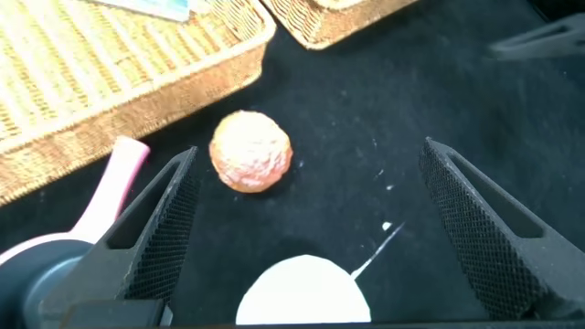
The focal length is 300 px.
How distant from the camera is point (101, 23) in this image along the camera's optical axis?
307 mm

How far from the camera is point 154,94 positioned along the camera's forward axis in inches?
9.57

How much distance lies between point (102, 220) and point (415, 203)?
29.7cm

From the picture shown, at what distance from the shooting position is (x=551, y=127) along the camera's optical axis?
451mm

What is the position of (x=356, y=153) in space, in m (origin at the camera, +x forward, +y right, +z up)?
(0.335, 0.078, 0.011)

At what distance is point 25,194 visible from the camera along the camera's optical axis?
0.775 feet

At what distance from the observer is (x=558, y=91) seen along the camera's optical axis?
49.4 cm

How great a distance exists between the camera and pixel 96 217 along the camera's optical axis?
0.194 metres

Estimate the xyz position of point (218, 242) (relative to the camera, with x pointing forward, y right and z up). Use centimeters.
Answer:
(25.9, -5.9, -6.9)

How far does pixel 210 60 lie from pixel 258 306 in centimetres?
20.4

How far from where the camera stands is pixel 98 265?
0.070 metres

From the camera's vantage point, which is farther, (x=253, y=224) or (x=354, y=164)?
(x=354, y=164)

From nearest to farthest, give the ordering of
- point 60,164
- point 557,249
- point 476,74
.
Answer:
point 557,249 < point 60,164 < point 476,74

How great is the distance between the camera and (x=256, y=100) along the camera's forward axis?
0.331 metres

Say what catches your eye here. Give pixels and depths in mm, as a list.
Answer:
- bun (251, 151): 247 mm
- lid (302, 292): 226 mm

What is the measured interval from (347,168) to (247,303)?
17.6 cm

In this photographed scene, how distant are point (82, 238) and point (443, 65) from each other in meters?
0.491

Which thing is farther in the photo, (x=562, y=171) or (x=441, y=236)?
(x=562, y=171)
